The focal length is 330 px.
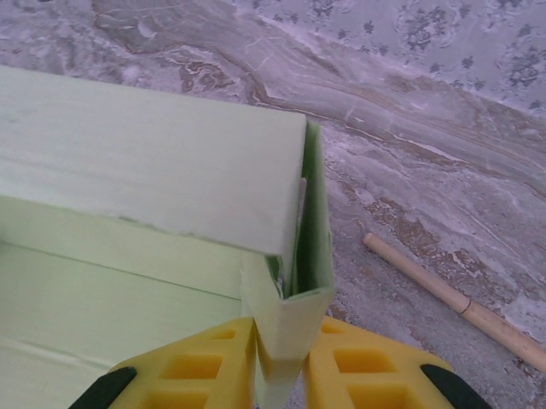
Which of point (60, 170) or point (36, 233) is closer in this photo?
point (60, 170)

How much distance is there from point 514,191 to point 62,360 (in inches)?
13.68

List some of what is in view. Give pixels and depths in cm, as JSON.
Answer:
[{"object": "thin tan wooden stick", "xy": [453, 301], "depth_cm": 22.2}]

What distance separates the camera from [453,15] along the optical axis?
33.7cm

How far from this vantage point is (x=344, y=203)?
266 mm

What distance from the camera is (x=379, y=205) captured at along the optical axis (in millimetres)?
269

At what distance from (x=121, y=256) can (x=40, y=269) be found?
42 mm

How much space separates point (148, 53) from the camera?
33.8 centimetres

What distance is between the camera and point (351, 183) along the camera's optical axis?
0.277m

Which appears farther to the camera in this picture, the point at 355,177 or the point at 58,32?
the point at 58,32

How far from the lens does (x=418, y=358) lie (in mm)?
66

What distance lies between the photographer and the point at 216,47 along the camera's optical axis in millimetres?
355

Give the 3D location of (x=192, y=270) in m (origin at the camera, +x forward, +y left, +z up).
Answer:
(0.152, 0.037, -0.030)

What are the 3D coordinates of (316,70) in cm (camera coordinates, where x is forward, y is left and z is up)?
(35.2, -4.5, 14.3)

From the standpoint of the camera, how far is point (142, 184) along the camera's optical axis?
0.239 feet

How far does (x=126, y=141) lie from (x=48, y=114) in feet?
0.085

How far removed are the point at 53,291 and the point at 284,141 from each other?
5.36 inches

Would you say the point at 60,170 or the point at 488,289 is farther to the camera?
the point at 488,289
